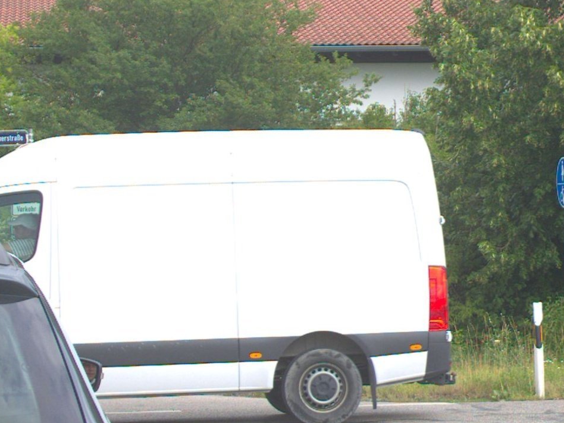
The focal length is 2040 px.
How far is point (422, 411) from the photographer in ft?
58.8

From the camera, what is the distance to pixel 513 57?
100ft

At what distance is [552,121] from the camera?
2947 cm

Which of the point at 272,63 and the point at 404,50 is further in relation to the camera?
the point at 404,50

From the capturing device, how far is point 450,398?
17.9 meters

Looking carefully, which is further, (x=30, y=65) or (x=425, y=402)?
(x=30, y=65)

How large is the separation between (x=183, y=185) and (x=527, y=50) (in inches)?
482

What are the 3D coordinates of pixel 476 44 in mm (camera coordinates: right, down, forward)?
(2795, -2383, 29231)

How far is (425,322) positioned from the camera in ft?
58.6

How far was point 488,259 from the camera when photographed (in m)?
18.0

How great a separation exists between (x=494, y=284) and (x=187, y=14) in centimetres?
1846

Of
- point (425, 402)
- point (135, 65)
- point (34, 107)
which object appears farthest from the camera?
point (34, 107)

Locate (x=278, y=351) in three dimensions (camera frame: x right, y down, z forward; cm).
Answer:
(-3, 121, 1772)

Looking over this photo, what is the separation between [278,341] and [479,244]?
1.99 metres

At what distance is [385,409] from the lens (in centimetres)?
1780

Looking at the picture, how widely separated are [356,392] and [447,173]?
2096 mm

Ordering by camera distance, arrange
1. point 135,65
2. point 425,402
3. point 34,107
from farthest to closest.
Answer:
point 34,107 > point 135,65 > point 425,402

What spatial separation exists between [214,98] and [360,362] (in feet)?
59.3

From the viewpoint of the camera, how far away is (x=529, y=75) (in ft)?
102

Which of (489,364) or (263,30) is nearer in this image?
(489,364)

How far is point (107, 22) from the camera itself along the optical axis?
3743cm

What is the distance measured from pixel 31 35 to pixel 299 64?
7.05 metres

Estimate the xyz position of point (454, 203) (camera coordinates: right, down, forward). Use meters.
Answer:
(1.54, -0.07, 18.05)
